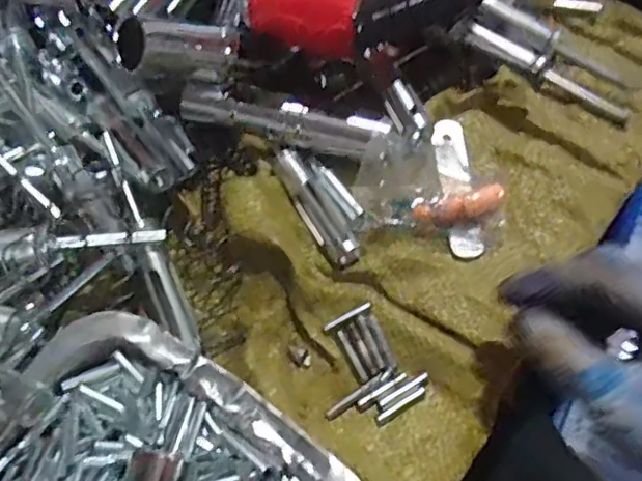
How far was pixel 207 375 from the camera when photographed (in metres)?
0.300

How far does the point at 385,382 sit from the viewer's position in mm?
316

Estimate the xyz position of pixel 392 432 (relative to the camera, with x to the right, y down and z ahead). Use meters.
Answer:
(0.035, 0.095, 0.307)

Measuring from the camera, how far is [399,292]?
0.330 m

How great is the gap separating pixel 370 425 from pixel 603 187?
18.3cm

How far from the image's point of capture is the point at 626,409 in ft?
0.836

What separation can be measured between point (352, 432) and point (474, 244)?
0.121m

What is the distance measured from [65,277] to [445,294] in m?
0.206

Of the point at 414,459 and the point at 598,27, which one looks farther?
the point at 598,27

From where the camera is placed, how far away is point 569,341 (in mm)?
267

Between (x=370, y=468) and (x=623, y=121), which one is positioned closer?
(x=370, y=468)

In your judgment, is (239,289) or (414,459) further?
(239,289)

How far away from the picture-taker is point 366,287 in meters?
0.333

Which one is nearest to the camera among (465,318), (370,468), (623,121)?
(370,468)

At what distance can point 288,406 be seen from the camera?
0.990ft

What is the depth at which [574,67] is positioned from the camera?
376 mm

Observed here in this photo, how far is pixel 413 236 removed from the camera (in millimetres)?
345

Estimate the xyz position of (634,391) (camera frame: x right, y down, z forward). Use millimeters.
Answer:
(128, 61, 255)

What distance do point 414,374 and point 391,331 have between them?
0.025m

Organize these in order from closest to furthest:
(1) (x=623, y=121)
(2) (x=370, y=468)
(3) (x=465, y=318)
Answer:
(2) (x=370, y=468), (3) (x=465, y=318), (1) (x=623, y=121)

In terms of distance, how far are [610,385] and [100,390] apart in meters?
0.231

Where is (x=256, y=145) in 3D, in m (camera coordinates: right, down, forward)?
(-0.039, -0.057, 0.373)

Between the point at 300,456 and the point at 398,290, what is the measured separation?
10.0 centimetres
